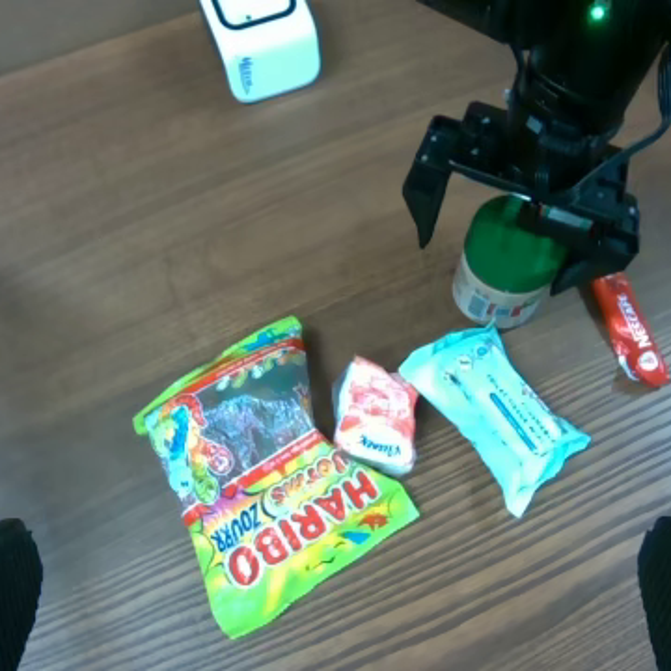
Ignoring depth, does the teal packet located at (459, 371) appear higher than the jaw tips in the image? Yes.
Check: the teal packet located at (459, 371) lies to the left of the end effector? no
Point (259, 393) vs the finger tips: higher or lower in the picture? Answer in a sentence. Point (259, 393) is higher in the picture.
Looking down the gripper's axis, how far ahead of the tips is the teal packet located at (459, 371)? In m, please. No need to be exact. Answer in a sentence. The gripper's remaining advance to be level with the teal packet located at (459, 371) is 0.29 metres.
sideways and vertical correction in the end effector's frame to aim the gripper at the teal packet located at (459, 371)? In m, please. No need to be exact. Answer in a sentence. To line the gripper up with the teal packet located at (459, 371) in its own frame, it should move 0.08 metres right and 0.13 metres down.
